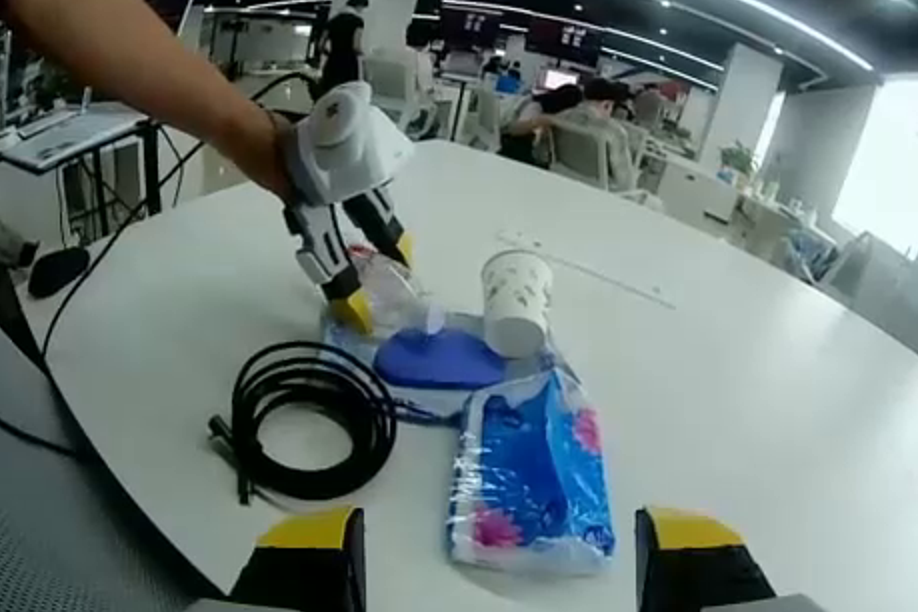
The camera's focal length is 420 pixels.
- From this photo, how wide is the paper cup? No need to be exact.
- About 0.06 meters.
- What is the real-world size of the paper cup at its longest? No need to be exact.
- About 0.10 meters.
- Need depth of the paper cup from the camera. No need to be exact.
- About 0.37 meters.
